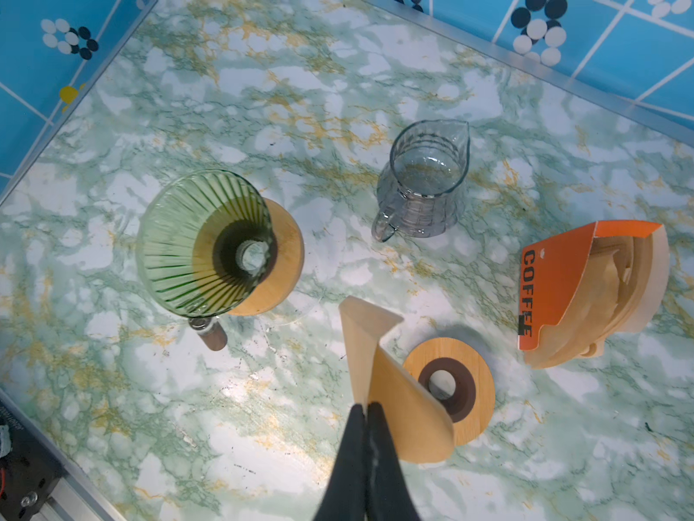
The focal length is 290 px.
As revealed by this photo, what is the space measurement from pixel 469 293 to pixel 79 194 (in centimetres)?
56.6

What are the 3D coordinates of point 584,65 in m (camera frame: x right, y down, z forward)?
(0.318, -0.245, 0.364)

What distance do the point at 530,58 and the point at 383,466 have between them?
524mm

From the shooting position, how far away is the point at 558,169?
345mm

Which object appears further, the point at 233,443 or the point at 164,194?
the point at 233,443

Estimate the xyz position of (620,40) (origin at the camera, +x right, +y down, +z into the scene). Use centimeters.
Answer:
(32.4, -24.6, 32.0)

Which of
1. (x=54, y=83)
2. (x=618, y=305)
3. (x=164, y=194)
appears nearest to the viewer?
(x=164, y=194)

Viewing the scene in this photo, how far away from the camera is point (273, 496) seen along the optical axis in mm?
337

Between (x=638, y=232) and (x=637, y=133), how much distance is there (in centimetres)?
21.3

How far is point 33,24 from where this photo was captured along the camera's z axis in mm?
461

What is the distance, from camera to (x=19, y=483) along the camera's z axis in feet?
1.224

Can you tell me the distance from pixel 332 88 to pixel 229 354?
36.8 cm

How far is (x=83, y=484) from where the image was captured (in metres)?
0.375

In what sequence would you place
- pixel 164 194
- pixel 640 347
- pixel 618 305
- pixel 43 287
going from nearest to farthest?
pixel 164 194 → pixel 618 305 → pixel 640 347 → pixel 43 287

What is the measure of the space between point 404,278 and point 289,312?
0.148 m

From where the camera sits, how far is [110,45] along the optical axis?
54.4 centimetres

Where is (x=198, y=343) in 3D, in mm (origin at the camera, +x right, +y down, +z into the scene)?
(-187, 99, 382)

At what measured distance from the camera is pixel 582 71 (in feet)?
1.219

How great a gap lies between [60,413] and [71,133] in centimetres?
38.0

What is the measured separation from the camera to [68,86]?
0.529 metres

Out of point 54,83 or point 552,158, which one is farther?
point 54,83

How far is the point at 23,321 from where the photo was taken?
1.402 feet

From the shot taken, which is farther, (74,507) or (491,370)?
(74,507)
